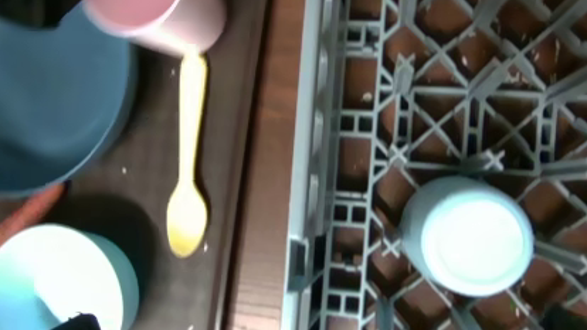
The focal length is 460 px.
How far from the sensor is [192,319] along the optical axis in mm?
373

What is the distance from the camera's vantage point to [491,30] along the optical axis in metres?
0.319

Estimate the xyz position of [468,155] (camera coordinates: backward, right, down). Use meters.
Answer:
(-0.328, 0.127, -0.007)

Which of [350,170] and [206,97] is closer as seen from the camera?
[350,170]

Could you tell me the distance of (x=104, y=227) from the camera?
393mm

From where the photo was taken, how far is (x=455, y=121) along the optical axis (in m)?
0.332

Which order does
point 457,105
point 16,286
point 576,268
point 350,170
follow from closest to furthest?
point 576,268 → point 457,105 → point 350,170 → point 16,286

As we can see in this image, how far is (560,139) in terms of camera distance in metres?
0.318

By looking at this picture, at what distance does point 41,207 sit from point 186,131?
14.2cm

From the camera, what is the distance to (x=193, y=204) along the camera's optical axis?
1.215 ft

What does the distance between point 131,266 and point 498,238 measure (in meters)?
0.284

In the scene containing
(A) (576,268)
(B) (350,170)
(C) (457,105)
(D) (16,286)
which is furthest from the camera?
(D) (16,286)

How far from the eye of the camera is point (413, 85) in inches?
13.22

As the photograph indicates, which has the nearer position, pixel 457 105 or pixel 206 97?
pixel 457 105

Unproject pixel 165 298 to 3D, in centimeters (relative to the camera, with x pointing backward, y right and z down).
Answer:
(-37.9, -10.5, 11.0)

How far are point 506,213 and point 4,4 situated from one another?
0.271 metres

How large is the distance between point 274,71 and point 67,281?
0.247m

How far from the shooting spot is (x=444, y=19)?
0.341 metres

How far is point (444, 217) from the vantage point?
0.237 meters

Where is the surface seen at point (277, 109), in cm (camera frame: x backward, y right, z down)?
(-36.9, -1.2, -4.4)

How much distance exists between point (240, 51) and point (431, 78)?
0.153m

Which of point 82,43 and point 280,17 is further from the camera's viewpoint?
point 82,43

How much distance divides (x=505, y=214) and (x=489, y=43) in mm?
159
